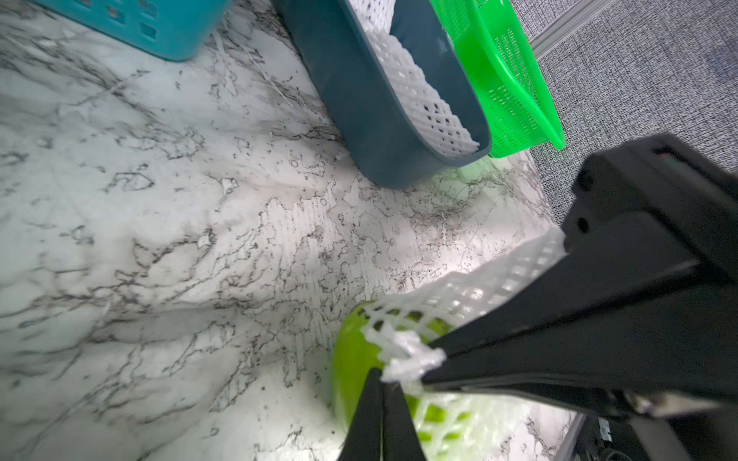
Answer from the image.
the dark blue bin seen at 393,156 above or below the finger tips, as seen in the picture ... above
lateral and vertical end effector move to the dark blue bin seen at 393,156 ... 1.2 centimetres to the right, 5.3 centimetres up
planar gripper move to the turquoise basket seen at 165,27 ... 9.7 centimetres to the left, 11.4 centimetres up
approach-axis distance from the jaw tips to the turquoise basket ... 8.4 centimetres
